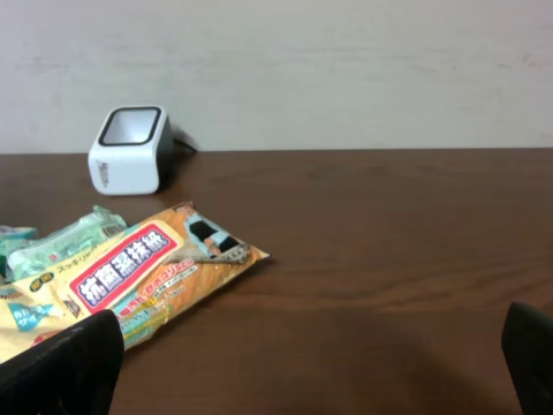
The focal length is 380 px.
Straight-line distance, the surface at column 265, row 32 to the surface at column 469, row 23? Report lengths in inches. 11.5 inches
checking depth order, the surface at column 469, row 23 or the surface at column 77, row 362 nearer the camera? the surface at column 77, row 362
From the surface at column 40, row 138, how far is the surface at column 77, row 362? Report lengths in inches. 26.9 inches
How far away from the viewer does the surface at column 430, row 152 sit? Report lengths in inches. 22.7 inches
